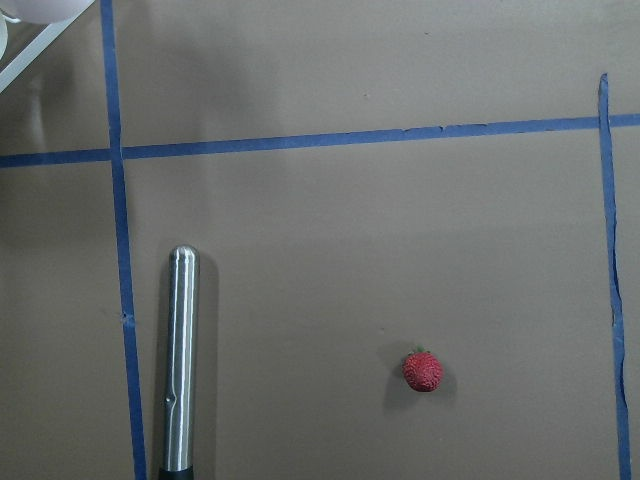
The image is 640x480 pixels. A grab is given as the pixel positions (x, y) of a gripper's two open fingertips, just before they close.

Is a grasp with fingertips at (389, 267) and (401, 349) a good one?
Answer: No

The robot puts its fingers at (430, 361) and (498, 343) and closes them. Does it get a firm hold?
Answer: No

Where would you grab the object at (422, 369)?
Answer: [[395, 388], [444, 348]]

